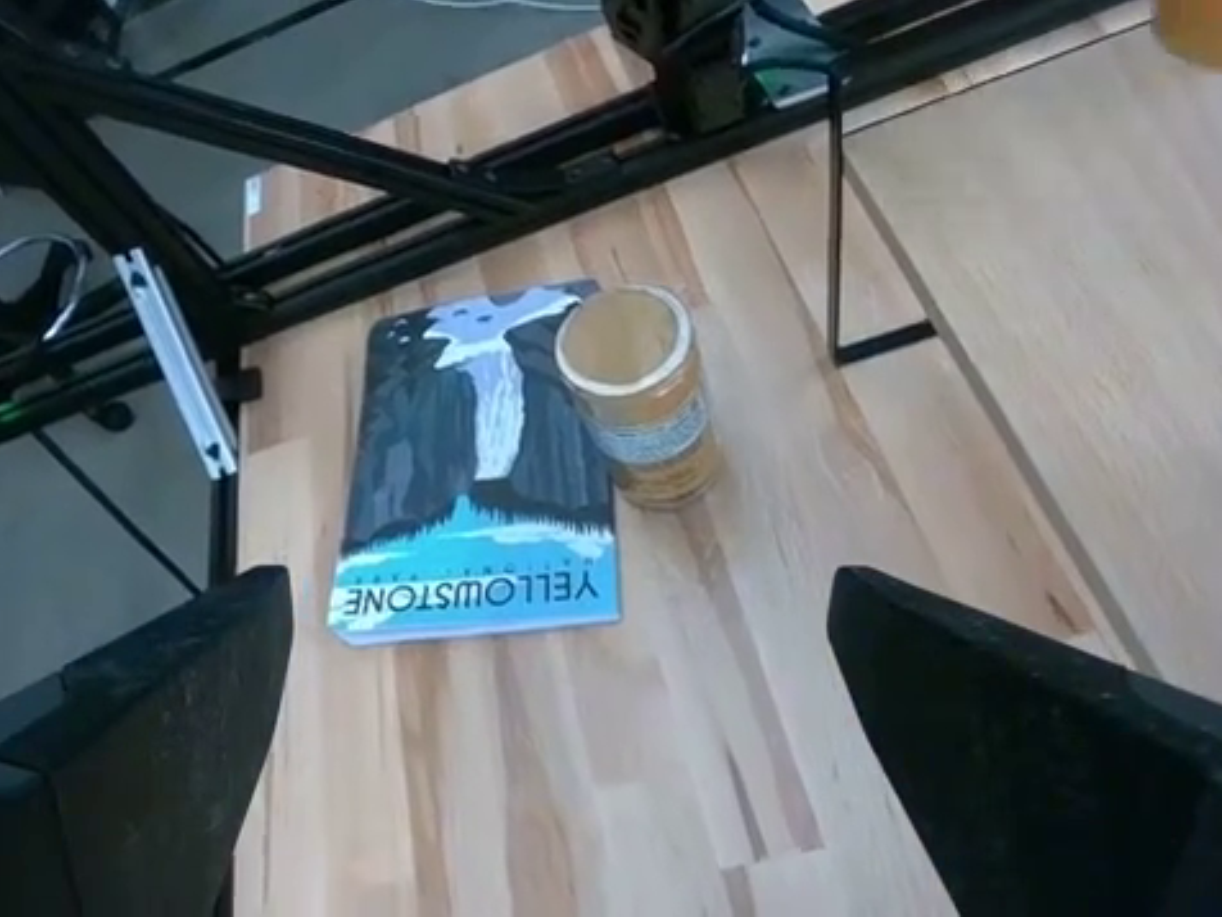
Tell me the distance from the viewpoint to the tan cylinder at (630, 355). (Unit: mm)
Approx. 350 millimetres.
Width across the tan cylinder at (630, 355), please. (Unit: mm)
Approx. 52 millimetres.
